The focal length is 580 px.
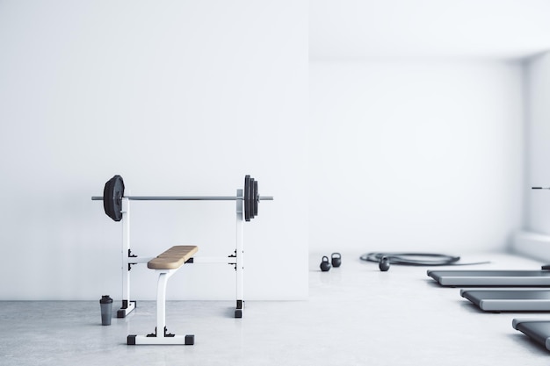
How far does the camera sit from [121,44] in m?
4.91

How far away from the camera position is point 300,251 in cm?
485

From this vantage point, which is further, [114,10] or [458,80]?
[458,80]

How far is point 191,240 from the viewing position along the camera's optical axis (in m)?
4.88

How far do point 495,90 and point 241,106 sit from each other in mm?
4991

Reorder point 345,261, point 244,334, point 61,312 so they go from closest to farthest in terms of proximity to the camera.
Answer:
1. point 244,334
2. point 61,312
3. point 345,261

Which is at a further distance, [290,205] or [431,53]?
[431,53]

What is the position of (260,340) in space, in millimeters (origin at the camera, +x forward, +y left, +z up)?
(3627, 91, -989)

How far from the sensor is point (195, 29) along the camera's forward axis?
491 centimetres

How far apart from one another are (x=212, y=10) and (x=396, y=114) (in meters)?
4.18

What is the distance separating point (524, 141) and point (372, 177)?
228 centimetres

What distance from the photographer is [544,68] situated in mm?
7895

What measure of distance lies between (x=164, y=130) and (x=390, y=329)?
2456 mm

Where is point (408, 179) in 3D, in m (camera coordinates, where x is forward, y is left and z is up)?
(8.32, -1.93, 0.05)

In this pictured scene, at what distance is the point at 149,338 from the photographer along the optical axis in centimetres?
351

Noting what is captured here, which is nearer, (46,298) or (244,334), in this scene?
(244,334)

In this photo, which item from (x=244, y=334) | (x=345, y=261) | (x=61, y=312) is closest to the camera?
(x=244, y=334)

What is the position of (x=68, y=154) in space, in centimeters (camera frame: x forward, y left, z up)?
(489, 175, 25)

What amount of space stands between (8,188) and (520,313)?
4.27m

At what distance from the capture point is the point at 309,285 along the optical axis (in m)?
5.61

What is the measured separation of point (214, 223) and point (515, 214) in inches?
209

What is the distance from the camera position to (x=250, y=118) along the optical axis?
4.90 m

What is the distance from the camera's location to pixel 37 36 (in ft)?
16.1
